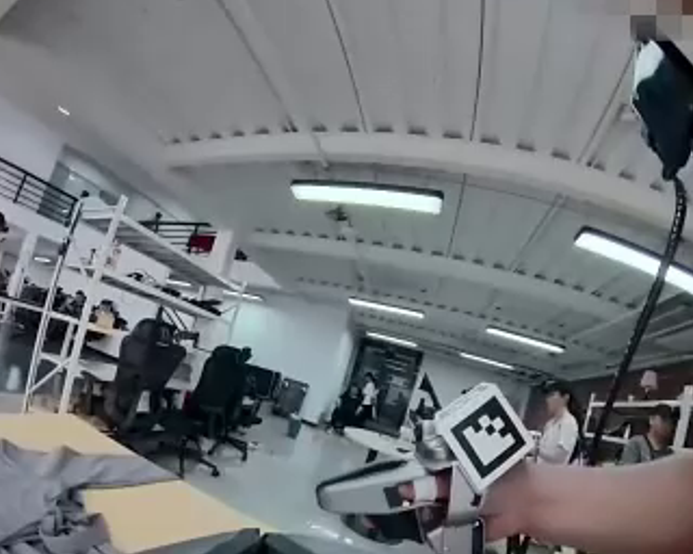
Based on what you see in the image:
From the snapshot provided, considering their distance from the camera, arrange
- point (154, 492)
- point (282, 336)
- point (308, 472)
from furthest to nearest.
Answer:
1. point (282, 336)
2. point (308, 472)
3. point (154, 492)

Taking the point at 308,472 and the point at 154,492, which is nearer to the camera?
the point at 154,492

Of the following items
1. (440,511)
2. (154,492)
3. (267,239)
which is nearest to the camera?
(440,511)

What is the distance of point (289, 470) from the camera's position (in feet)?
10.29

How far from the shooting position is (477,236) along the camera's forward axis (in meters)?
3.53

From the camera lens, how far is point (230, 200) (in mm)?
3905

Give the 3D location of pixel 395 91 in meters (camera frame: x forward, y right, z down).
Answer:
(2.126, 0.341, -1.176)

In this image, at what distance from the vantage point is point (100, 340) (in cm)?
504.5

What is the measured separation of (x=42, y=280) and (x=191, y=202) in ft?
19.81

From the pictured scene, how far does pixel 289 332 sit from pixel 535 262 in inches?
147.91

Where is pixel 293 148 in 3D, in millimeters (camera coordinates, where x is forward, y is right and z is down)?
(2594, -375, -1015)

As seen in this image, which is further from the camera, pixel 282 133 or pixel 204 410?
pixel 282 133

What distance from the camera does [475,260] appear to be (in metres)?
4.04

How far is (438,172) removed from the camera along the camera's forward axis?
2760mm

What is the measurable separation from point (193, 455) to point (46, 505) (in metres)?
2.63

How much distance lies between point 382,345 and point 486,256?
2.56 m

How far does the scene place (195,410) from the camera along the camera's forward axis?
244.0 centimetres

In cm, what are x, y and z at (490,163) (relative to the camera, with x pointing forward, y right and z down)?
(225.9, 96.0, -77.3)

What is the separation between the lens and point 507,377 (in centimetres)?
555.9

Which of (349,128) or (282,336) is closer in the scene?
(349,128)

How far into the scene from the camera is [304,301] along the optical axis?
5693 millimetres

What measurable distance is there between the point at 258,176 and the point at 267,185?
0.16 m

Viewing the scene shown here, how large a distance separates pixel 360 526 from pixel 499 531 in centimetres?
269.9
